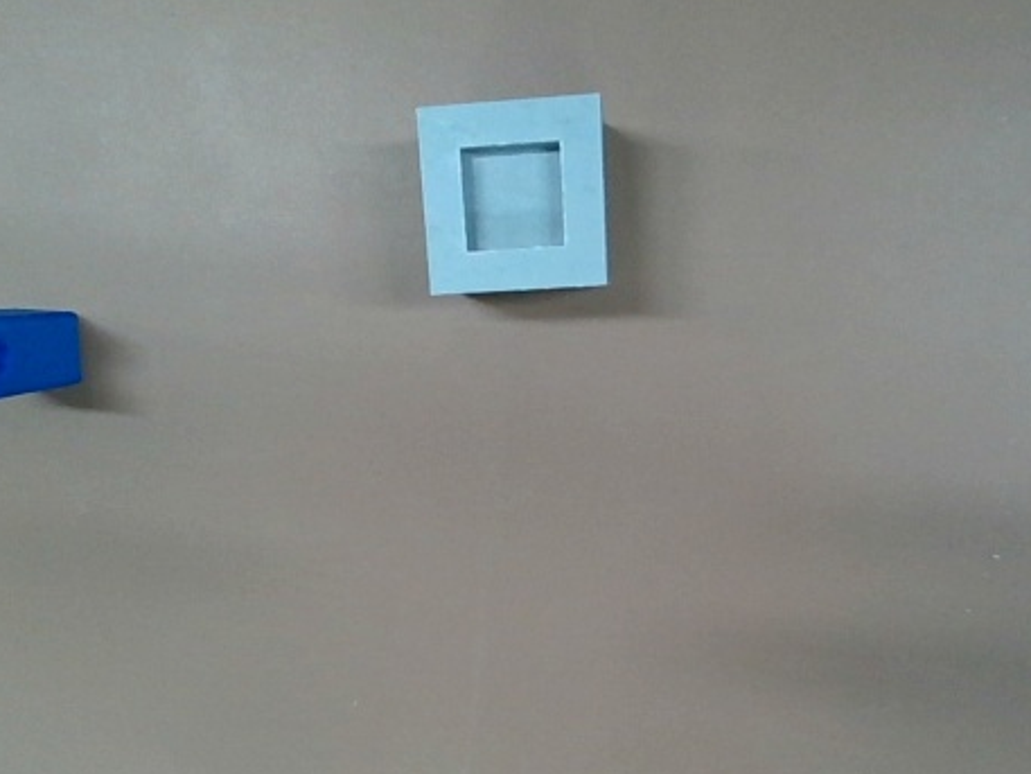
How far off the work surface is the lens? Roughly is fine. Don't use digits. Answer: fifty-three centimetres
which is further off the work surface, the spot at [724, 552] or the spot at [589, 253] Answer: the spot at [589, 253]
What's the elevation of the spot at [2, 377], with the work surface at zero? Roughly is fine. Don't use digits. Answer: six centimetres
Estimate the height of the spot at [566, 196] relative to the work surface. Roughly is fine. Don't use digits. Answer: seven centimetres
